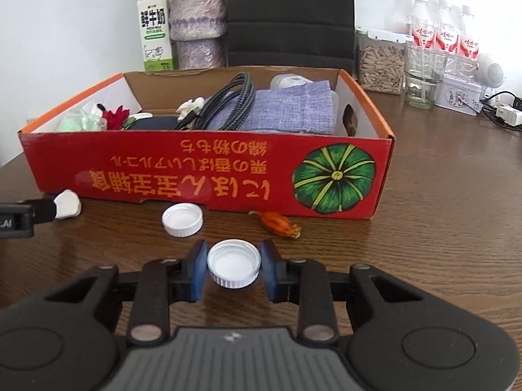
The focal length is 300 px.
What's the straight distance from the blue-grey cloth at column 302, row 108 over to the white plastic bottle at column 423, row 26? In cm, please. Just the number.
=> 46.6
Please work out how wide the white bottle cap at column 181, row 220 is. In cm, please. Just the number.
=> 3.1
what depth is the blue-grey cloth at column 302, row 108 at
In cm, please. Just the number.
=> 24.9
